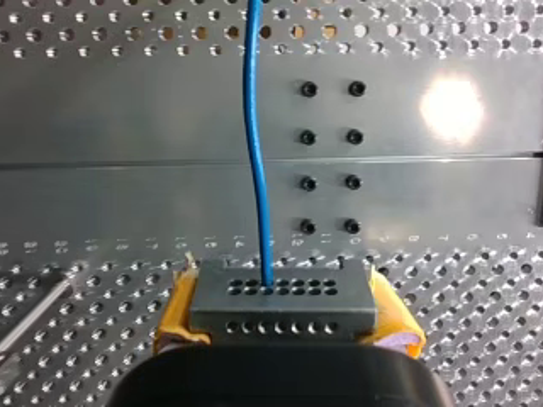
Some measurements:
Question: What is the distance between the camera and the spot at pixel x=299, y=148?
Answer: 33.5 cm

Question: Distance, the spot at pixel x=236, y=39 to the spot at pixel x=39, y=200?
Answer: 16.6 cm

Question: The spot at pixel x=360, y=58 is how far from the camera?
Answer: 32.3 cm

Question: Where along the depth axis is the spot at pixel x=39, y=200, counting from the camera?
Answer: 33.9 cm

